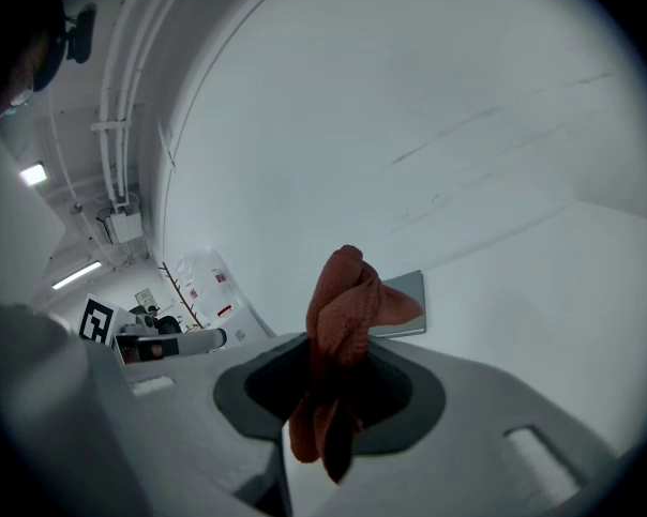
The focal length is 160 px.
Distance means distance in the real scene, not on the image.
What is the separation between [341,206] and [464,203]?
0.362m

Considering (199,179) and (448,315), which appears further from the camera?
(199,179)

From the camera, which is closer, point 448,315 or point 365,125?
point 448,315

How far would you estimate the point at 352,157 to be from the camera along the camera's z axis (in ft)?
1.407

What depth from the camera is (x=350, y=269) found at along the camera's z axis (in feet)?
0.362

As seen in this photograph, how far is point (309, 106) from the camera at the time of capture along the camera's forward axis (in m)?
0.414

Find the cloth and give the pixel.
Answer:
(403,312)

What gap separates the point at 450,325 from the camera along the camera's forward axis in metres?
0.232

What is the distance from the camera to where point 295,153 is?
0.505m

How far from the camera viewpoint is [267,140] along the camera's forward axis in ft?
1.746

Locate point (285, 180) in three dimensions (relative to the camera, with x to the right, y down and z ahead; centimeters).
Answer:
(-14.4, -29.5, 56.4)

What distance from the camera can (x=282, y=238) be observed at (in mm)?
678

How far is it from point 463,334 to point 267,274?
32.11 inches

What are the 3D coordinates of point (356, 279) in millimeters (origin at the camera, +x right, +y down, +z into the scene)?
(23, 15, 110)

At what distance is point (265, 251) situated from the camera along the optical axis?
2.503 ft

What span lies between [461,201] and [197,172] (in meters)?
1.370

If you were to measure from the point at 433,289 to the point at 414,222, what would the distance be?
0.196 m

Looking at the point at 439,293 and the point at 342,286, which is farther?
the point at 439,293
